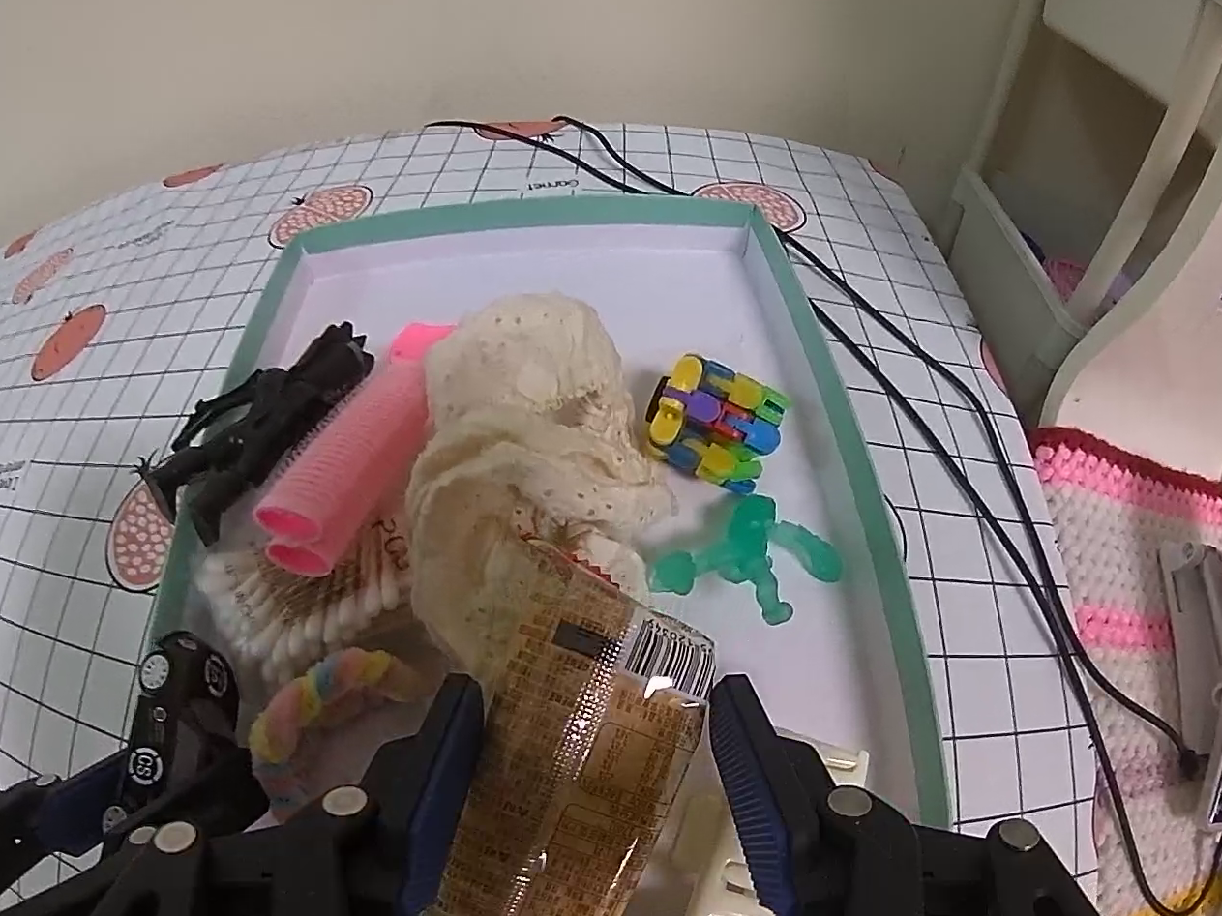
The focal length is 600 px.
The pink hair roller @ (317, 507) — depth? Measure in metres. 0.130 m.
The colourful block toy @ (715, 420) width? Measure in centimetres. 4.1 cm.
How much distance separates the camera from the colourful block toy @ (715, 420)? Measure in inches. 7.0 in.
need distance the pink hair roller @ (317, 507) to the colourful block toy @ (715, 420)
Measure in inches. 4.6 in.
